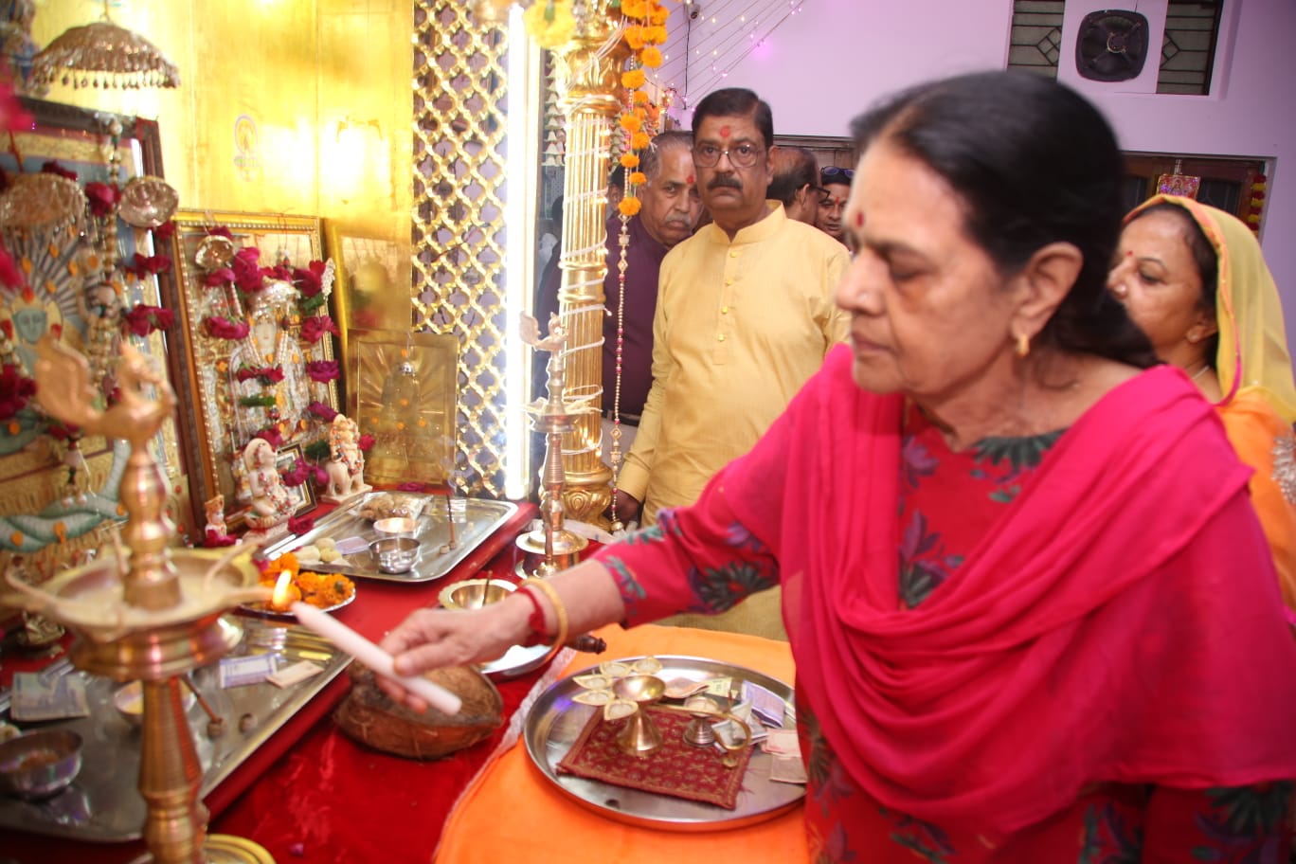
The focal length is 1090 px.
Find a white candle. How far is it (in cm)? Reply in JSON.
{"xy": [373, 657], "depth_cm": 97.3}
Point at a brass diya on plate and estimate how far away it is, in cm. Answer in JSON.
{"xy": [639, 720], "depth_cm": 132.2}
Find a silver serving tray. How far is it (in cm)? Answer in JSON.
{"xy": [651, 806], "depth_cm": 121.0}
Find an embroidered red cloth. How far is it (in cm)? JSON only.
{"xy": [658, 764], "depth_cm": 128.1}
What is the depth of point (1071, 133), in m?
0.947
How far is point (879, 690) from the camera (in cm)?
103.3
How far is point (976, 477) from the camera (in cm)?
105.4
